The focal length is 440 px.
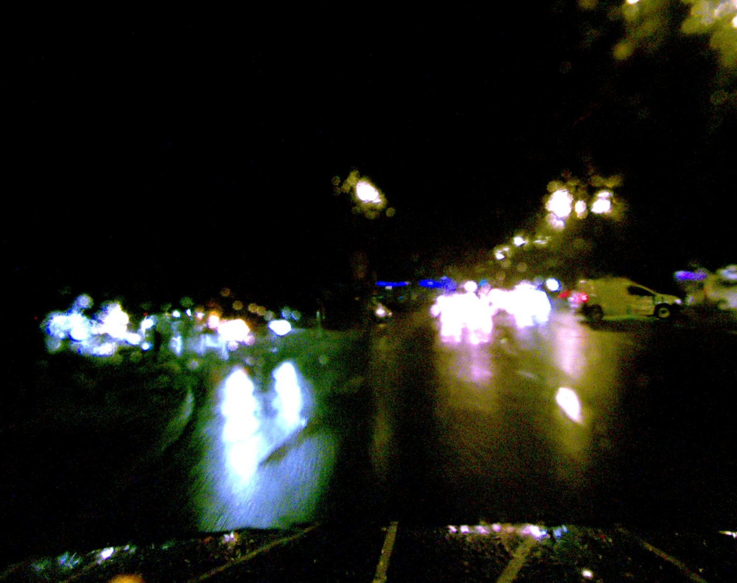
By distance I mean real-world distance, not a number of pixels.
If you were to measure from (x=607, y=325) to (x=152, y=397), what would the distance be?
1835 centimetres

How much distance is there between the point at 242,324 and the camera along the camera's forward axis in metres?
13.2

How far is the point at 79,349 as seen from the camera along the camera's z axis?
18223mm

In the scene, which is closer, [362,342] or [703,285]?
[362,342]

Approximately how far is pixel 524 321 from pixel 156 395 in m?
16.5

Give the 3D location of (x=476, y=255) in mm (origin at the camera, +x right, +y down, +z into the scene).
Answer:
(11339, -3703, 44578)

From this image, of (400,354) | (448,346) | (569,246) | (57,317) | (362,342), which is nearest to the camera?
(400,354)

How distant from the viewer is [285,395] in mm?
8018

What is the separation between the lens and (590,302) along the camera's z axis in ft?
62.1

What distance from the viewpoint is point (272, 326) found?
43.5ft

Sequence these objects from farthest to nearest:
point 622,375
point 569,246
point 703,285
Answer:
point 569,246 → point 703,285 → point 622,375

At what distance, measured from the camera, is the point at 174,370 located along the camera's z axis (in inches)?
374

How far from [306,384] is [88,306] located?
3289 inches

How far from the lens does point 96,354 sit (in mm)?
16054

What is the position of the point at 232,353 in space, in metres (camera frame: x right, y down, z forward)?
(-3.82, 1.78, 12.68)

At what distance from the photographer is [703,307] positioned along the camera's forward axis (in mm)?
20561

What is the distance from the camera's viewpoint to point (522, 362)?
31.6 feet

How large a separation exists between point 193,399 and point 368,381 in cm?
325

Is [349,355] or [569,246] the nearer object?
[349,355]

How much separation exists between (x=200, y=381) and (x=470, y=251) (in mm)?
37804

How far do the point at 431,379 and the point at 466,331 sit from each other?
952 centimetres

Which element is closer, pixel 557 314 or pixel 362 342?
pixel 362 342

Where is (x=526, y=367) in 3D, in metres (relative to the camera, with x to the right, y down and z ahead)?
(3.42, 1.61, 9.06)
